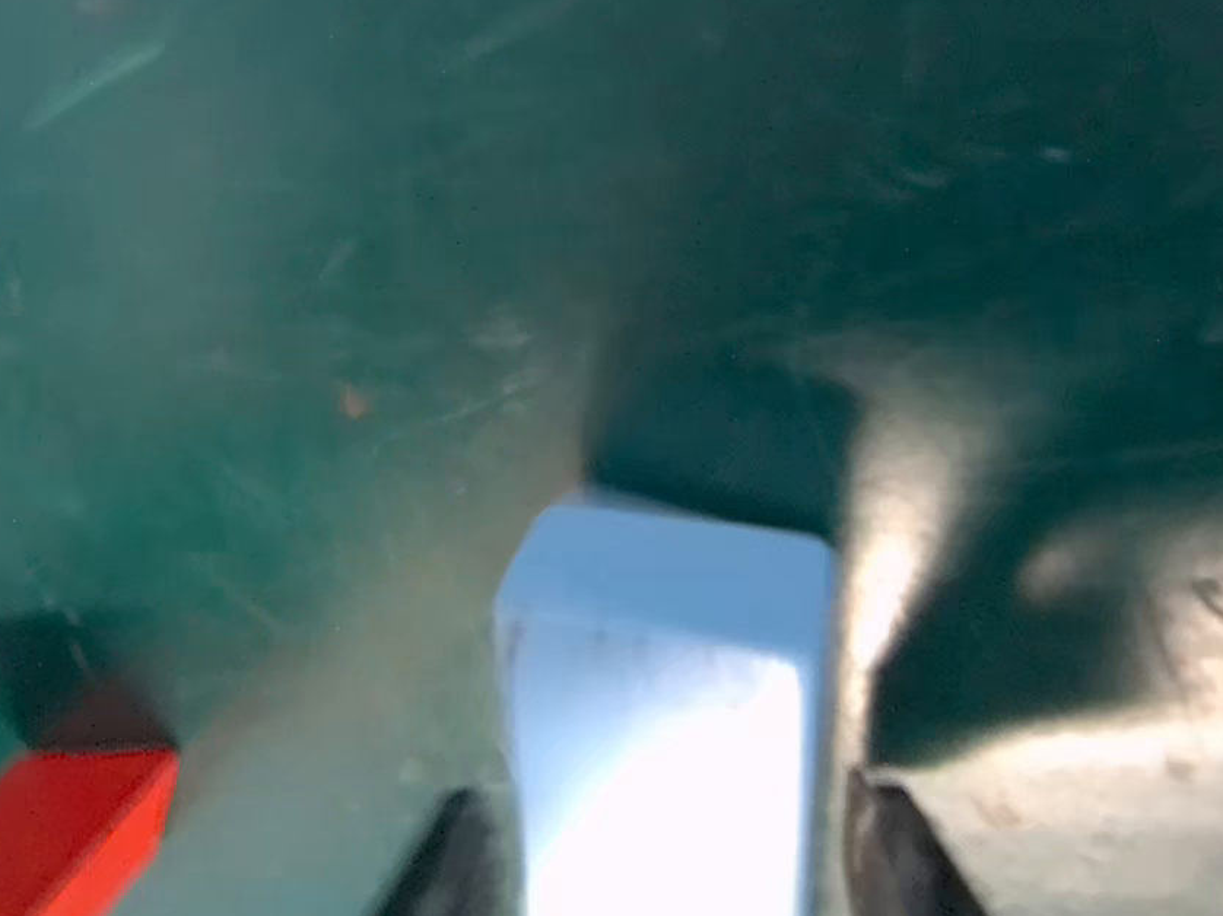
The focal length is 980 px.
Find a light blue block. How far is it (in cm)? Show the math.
Position in the image: (660, 617)
Edge pixels: (517, 801), (809, 825)
Apparent size = √((809 - 517)² + (825 - 801)²) = 293 px
Real size ≈ 2.6 cm
Distance from the camera = focal length × real size / apparent size = 980 × 2.6 / 293 = 8.7 cm
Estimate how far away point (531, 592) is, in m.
0.087
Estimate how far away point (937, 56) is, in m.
0.076
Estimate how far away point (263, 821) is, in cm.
14.1
